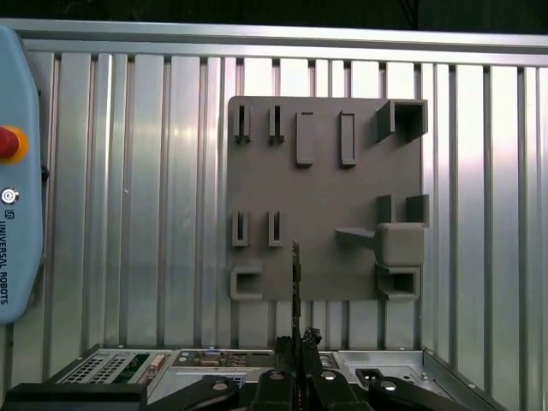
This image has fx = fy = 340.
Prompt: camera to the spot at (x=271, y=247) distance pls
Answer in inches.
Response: 14.1 inches

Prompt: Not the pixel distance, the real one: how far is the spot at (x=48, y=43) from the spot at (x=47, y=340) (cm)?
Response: 31.8 centimeters

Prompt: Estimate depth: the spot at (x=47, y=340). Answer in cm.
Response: 35.4 centimeters

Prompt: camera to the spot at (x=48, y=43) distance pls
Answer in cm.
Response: 36.3 centimeters

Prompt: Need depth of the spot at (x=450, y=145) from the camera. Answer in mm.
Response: 374 millimeters

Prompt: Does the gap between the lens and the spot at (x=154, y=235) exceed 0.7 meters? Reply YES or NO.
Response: NO

